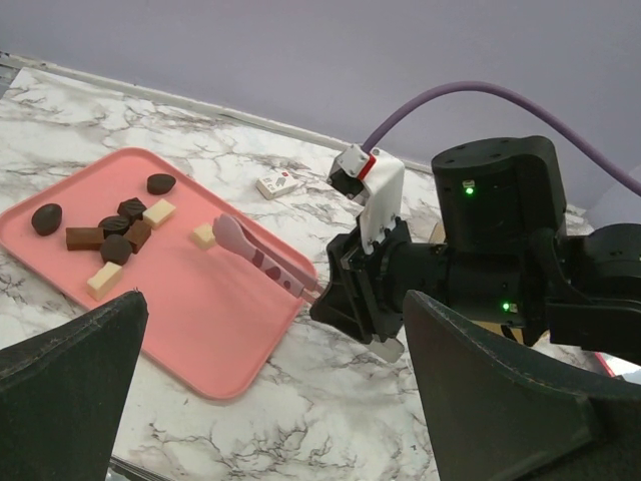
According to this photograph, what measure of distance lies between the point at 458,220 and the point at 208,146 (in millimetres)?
449

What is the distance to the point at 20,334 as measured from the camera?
0.37m

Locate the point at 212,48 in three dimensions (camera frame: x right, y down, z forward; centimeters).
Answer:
(-16.4, -29.0, 64.8)

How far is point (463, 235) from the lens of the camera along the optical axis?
290mm

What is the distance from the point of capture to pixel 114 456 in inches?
13.30

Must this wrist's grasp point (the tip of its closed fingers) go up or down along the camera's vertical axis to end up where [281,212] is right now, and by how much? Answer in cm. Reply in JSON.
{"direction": "up", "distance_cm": 5.9}

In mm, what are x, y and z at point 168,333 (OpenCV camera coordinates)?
(-152, 93, 423)

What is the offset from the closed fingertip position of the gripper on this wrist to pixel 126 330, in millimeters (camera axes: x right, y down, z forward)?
(-42, 6, -21)

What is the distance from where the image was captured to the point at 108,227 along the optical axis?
45.6 centimetres

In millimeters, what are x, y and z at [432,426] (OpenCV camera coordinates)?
(31, 52, 121)

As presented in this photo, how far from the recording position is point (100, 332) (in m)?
0.11

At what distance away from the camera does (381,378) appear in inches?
19.50

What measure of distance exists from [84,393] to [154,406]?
313 millimetres

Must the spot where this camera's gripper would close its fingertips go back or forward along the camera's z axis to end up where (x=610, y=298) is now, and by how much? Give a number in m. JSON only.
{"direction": "forward", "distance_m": 0.102}

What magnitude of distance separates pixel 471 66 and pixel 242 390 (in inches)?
24.28

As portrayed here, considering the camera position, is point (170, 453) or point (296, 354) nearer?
point (170, 453)

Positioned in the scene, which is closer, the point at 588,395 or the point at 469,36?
the point at 588,395

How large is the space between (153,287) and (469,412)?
41.1cm

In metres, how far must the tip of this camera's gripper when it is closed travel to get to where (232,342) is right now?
0.32

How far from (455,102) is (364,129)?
0.533 feet

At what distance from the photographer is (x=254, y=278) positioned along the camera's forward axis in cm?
51.2

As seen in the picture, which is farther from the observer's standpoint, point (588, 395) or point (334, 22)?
point (334, 22)

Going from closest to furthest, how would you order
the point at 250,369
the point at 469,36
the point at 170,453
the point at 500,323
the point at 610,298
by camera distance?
the point at 610,298 → the point at 500,323 → the point at 170,453 → the point at 250,369 → the point at 469,36

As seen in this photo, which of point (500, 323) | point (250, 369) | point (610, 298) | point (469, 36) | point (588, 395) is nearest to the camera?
point (588, 395)

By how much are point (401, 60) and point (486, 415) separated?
2.286 ft

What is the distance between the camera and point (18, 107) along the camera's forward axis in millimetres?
536

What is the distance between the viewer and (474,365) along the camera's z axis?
9.5cm
